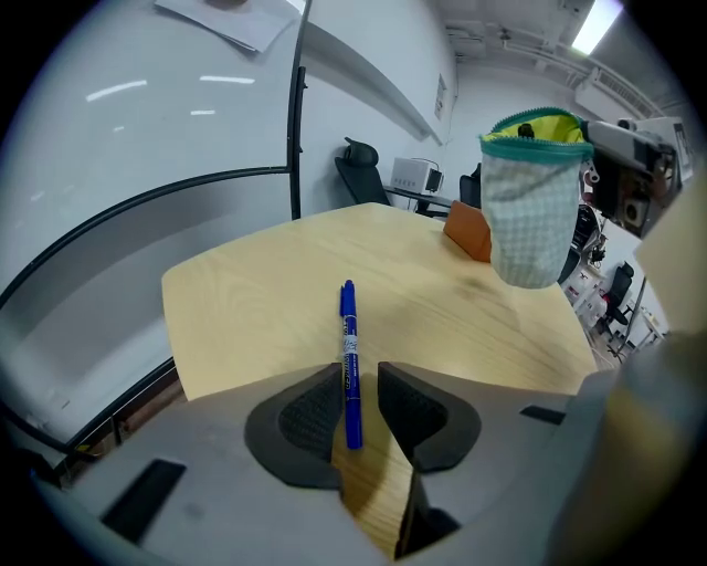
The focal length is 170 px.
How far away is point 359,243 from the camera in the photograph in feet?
0.893

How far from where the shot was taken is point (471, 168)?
1953mm

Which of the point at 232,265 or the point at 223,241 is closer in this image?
the point at 232,265

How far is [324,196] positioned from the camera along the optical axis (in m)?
0.954

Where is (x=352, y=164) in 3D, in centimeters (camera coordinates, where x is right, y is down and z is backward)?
(-1.6, -68.5, -83.7)

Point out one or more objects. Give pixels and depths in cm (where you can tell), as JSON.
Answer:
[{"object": "slim blue pen", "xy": [349, 331], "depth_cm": 12.7}, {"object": "teal-rimmed checked fabric pouch", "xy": [534, 203]}]

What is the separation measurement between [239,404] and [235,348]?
7.9 cm

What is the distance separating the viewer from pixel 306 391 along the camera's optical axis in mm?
67

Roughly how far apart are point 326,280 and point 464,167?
307.6 centimetres

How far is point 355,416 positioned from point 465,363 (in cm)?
9.8

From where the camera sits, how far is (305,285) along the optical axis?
179mm

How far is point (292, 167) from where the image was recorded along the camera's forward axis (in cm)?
42.8

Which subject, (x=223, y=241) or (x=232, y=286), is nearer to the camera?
(x=232, y=286)

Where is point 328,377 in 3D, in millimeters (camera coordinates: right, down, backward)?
(-15, 52, -84)

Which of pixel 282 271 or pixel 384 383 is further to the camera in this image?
pixel 282 271

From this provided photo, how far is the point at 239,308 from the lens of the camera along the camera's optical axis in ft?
0.470

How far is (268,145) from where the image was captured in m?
0.337

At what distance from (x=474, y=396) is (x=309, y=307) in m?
0.140
